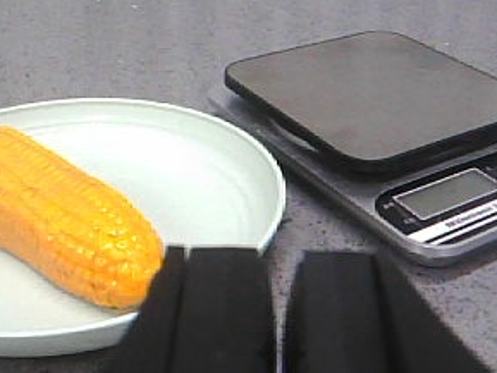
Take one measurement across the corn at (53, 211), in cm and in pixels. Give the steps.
True size ~ 4.5 cm
Edge pixels: (22, 260), (81, 170)
Apparent size = sqrt((81 - 22)**2 + (260 - 170)**2) = 108 px
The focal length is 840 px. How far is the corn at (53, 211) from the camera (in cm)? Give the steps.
Depth = focal length * true size / apparent size = 840 * 4.5 / 108 = 35.0 cm
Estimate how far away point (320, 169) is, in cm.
41.8
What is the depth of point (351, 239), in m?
0.390
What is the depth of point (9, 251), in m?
0.368
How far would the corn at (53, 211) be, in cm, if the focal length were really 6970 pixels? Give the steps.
Depth = focal length * true size / apparent size = 6970 * 4.5 / 108 = 290.4 cm
